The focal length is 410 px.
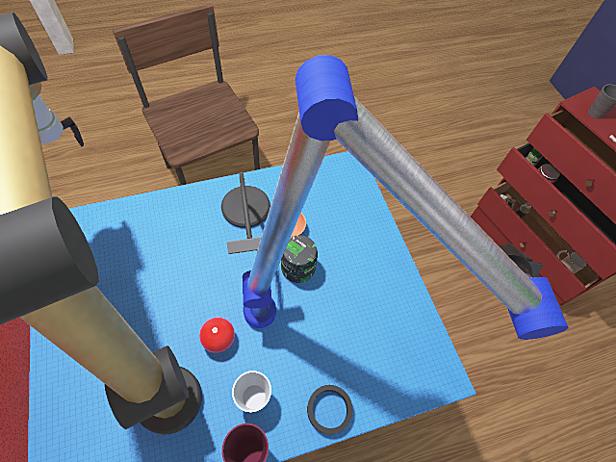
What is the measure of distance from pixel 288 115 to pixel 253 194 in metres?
1.597

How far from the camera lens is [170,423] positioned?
0.842 metres

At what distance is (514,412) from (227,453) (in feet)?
4.946

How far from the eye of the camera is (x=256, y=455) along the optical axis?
84.8 cm

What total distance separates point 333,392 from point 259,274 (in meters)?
0.351

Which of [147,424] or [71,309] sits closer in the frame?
[71,309]

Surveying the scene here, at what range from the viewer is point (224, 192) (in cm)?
117.3

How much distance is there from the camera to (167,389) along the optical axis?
705 mm

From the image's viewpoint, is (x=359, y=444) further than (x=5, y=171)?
Yes

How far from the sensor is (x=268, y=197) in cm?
115.6

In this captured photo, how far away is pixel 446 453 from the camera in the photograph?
5.603 ft

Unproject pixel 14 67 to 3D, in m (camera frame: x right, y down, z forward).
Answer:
(-0.421, -0.234, 0.595)

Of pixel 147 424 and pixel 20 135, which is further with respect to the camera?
pixel 147 424

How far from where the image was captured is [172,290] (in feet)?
3.348

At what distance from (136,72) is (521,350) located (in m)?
2.149

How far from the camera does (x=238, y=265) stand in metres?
1.064

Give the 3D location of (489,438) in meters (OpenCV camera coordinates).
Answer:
(0.765, 0.874, 1.746)

